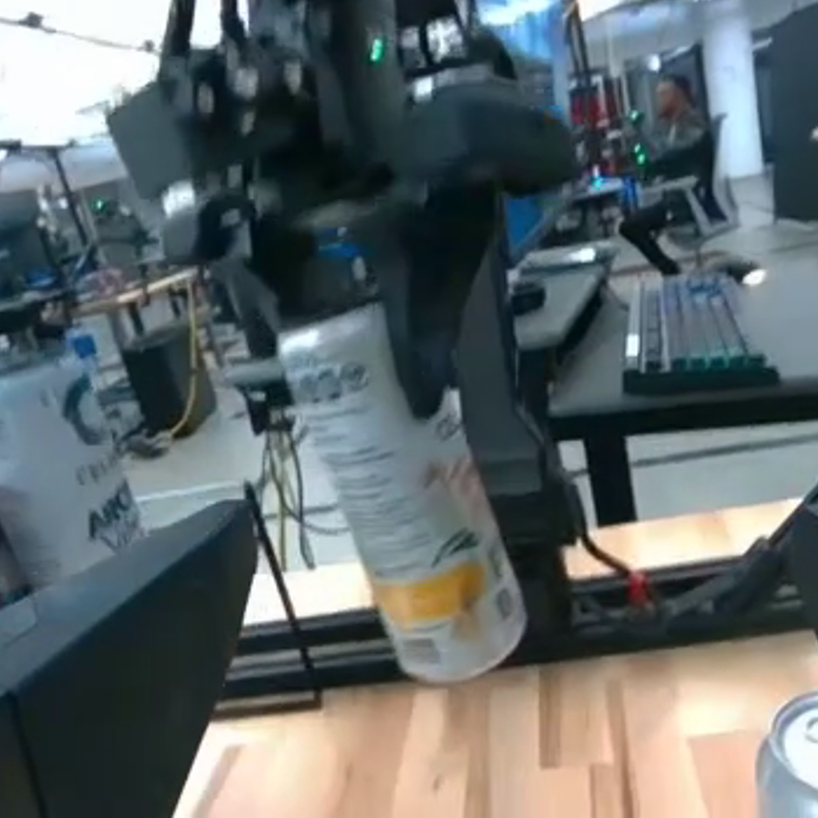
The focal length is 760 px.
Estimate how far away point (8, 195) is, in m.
3.638
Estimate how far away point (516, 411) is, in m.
0.488
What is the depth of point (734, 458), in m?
2.572
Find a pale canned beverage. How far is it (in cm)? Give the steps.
Position in the image: (392, 502)
Edge pixels: (342, 314), (480, 673)
Span in pixels = √((480 − 342)² + (673 − 314)²) = 385 px
True span ≈ 15.1 cm
Distance from the camera = focal length × true span ÷ span in pixels = 760 × 15.1 ÷ 385 = 29.8 cm
